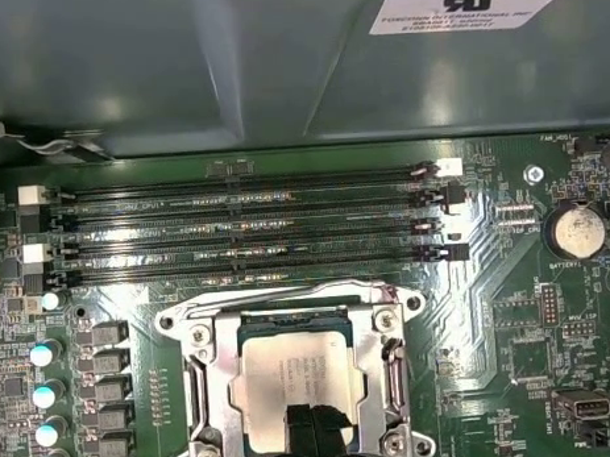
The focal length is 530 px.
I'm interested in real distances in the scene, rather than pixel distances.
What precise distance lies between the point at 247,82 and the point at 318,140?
74 mm

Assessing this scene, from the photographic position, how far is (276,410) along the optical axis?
19.0cm

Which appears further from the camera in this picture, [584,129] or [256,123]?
[584,129]

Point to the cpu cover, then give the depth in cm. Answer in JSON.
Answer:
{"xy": [369, 319], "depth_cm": 19.6}

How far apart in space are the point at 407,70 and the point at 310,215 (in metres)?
0.084

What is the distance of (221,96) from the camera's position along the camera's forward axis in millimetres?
139

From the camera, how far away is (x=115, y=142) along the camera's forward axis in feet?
0.618

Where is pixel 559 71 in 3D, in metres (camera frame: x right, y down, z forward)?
(0.065, -0.040, 0.136)

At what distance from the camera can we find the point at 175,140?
187 mm

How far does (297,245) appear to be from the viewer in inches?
7.83

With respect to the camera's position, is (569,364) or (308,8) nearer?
(308,8)

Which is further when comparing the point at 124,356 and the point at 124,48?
the point at 124,356

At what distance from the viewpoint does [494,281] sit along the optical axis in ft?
0.680

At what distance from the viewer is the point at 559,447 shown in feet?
0.683

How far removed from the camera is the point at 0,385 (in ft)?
0.619

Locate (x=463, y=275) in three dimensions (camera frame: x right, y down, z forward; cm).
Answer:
(6.1, 1.8, 20.6)

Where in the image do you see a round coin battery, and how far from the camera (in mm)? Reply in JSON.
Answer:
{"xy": [577, 228], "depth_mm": 205}

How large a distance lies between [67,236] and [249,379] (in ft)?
0.278
